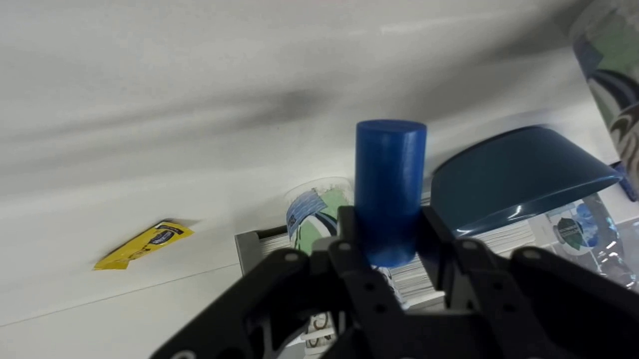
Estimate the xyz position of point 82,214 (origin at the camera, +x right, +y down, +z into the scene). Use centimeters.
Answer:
(-15.3, 2.1, 23.4)

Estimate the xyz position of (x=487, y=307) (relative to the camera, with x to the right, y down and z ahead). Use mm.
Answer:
(40, 31, 89)

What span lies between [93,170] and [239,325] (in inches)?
5.65

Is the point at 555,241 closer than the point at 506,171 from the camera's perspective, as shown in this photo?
No

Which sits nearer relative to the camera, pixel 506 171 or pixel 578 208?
pixel 506 171

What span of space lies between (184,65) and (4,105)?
6.3 cm

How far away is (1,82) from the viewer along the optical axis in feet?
0.393

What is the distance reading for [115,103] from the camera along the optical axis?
145 millimetres

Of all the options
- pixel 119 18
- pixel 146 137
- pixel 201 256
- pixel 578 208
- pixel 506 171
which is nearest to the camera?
pixel 119 18

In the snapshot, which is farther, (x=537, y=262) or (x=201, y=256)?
(x=201, y=256)

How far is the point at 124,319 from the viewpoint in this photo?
472 mm

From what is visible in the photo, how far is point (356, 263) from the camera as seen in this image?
0.117 metres

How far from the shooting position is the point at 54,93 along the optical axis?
131 mm

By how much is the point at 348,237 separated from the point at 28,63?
0.120 meters

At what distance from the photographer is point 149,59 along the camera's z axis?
129mm

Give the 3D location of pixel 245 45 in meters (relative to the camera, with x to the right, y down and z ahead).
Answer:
(-0.028, -0.050, 0.135)

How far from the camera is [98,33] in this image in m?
0.113

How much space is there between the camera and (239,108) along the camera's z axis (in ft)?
0.567

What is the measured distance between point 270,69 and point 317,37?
0.024 metres

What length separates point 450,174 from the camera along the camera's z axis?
0.333m

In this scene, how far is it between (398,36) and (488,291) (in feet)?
0.359

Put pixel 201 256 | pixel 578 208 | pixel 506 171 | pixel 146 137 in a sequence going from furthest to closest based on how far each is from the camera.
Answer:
1. pixel 578 208
2. pixel 201 256
3. pixel 506 171
4. pixel 146 137

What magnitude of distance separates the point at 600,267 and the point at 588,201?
9.1 cm
